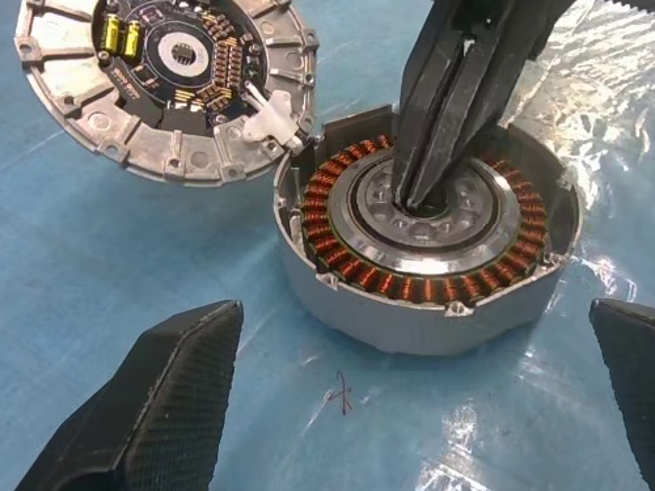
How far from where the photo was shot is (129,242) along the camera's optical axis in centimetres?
19.2

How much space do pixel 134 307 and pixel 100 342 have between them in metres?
0.015

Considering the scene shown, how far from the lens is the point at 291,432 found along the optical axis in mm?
140

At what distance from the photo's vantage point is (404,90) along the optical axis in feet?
0.526

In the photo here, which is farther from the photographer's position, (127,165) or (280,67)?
(280,67)

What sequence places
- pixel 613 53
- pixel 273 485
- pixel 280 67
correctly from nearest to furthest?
1. pixel 273 485
2. pixel 280 67
3. pixel 613 53

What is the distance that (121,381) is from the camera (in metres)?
0.071

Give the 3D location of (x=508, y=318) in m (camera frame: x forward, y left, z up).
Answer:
(0.142, -0.051, -0.021)

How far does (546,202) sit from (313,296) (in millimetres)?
84

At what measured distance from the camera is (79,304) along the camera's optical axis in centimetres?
17.5

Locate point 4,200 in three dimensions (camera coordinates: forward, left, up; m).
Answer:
(0.213, 0.129, 0.018)

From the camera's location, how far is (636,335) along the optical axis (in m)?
0.083

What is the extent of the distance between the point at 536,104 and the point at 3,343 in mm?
233

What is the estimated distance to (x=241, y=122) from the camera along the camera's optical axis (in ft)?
0.559

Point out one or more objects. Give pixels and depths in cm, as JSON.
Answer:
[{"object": "housing", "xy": [431, 246], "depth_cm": 14.9}, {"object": "lid", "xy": [161, 64], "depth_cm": 16.8}]

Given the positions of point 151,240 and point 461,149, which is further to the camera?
point 151,240

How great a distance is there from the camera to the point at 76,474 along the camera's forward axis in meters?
0.057

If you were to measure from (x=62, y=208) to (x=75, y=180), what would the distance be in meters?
0.017
